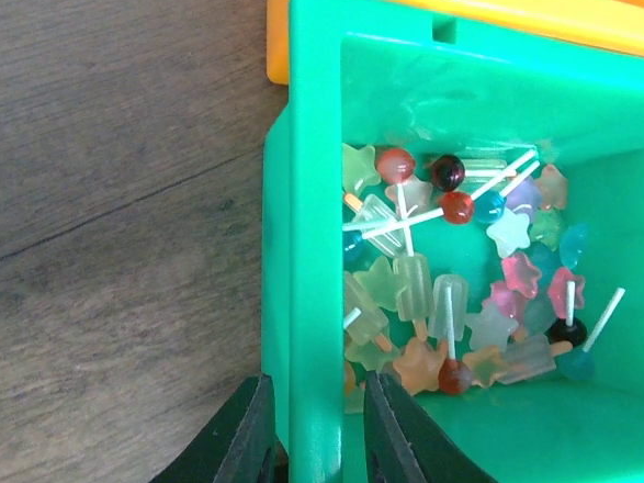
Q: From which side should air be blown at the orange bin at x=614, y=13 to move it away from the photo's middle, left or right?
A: left
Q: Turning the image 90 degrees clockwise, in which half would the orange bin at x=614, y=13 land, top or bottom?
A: bottom
